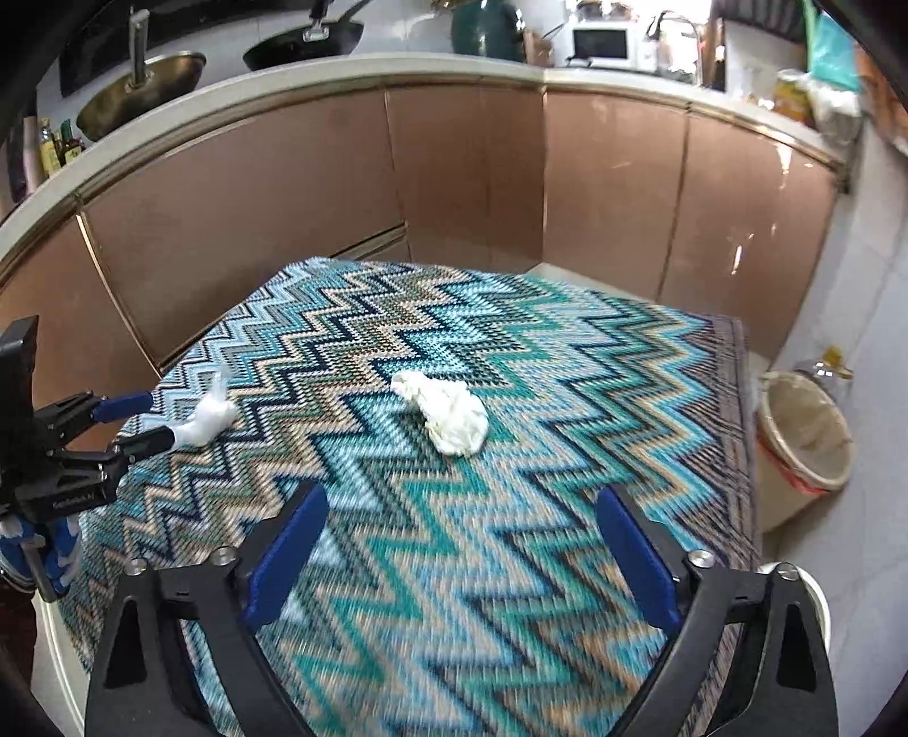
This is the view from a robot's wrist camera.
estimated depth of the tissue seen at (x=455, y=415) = 22.6cm
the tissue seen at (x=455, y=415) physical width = 3.4cm
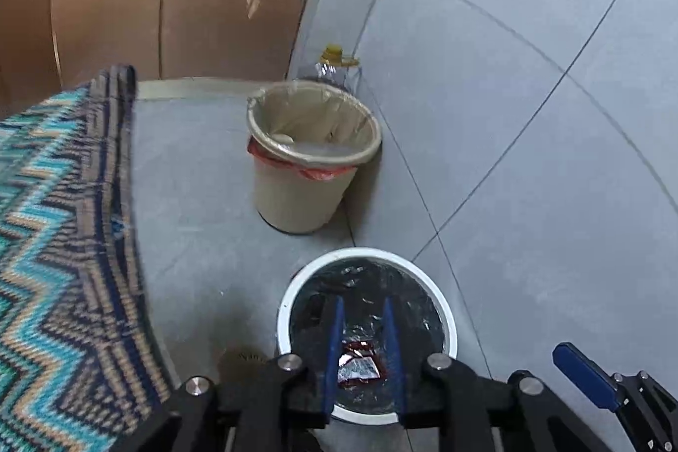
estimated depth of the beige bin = 72.6cm
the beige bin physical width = 22.9cm
